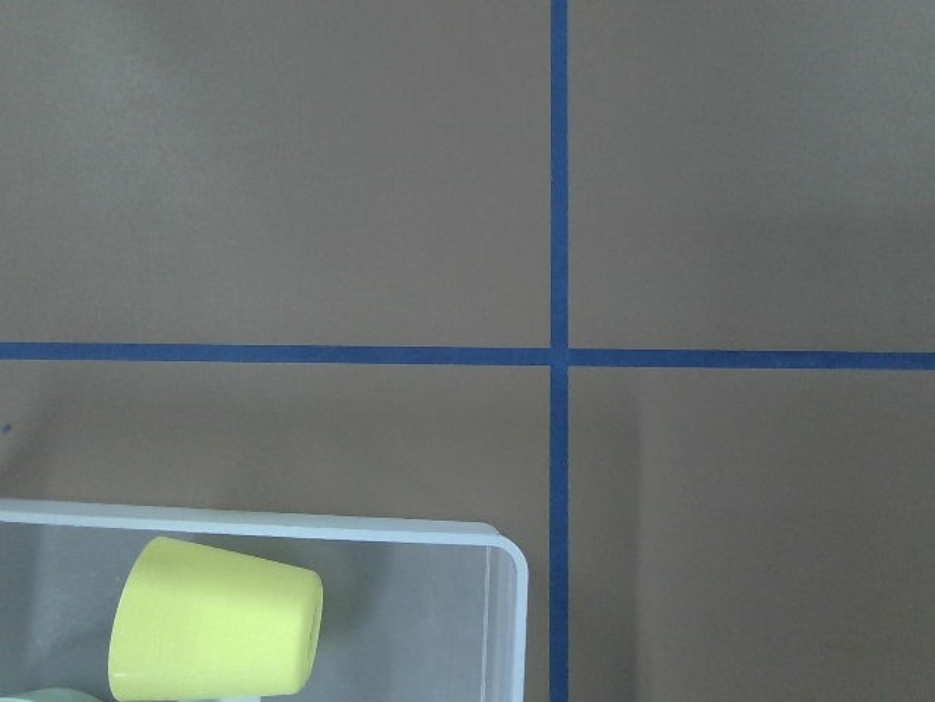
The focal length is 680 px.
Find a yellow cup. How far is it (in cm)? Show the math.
Position in the image: (212, 622)
Edges: (117, 614), (313, 655)
Apparent size = √((313 − 117)² + (655 − 614)²) = 200 px
Real size ≈ 9.0 cm
Distance from the camera = focal length × real size / apparent size = 680 × 9.0 / 200 = 30.6 cm
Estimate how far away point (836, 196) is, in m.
0.385
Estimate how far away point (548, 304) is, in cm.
38.6
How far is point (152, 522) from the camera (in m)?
0.276
